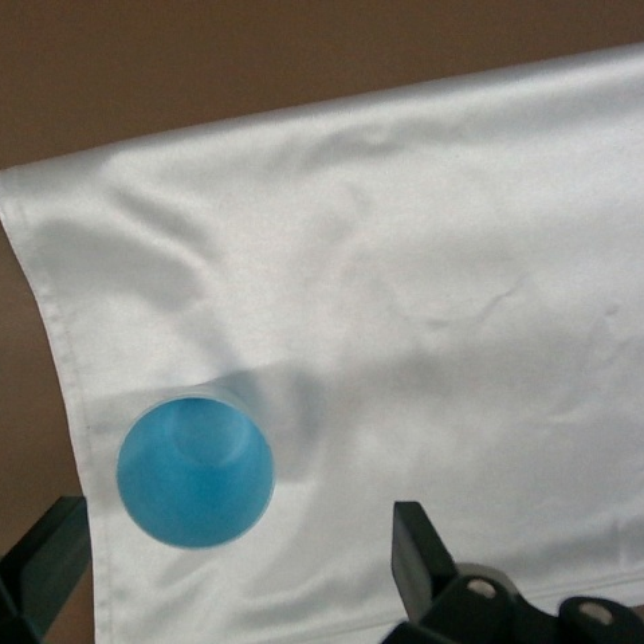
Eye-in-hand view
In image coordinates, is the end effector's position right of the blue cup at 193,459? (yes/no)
yes
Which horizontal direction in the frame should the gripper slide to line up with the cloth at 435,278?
right
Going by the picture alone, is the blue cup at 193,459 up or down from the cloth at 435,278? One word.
down
